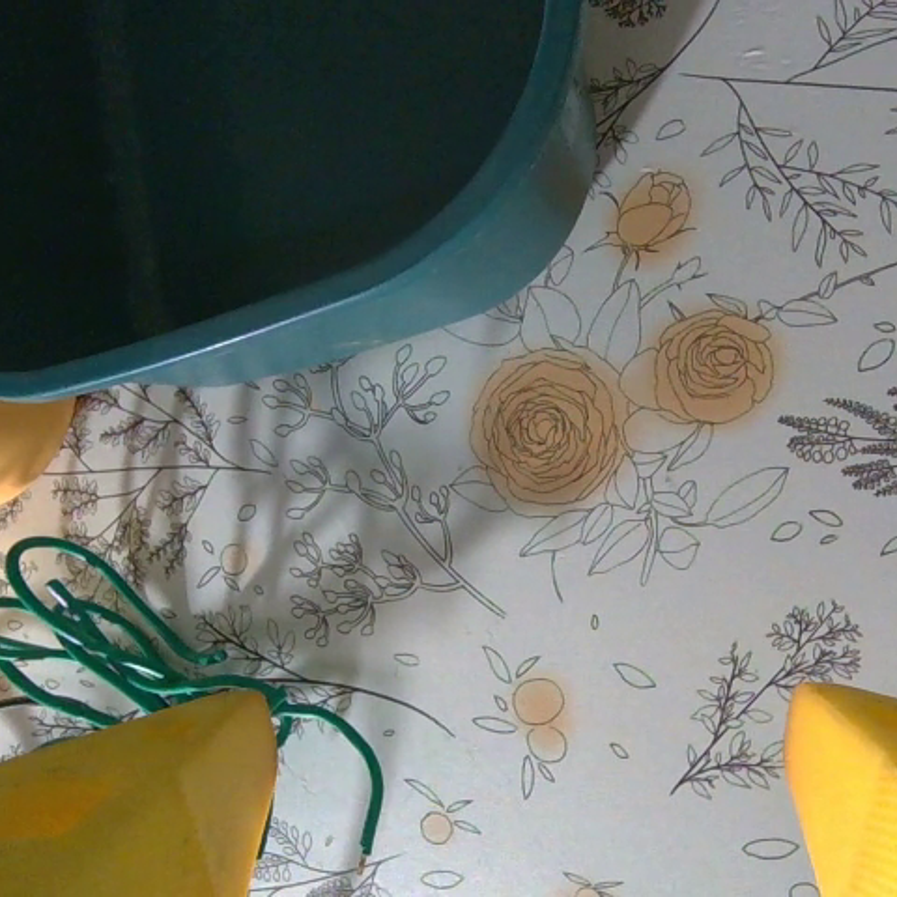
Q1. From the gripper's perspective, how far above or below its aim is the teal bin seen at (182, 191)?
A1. Up 0.050 metres.

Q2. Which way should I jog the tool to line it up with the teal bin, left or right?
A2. Left.

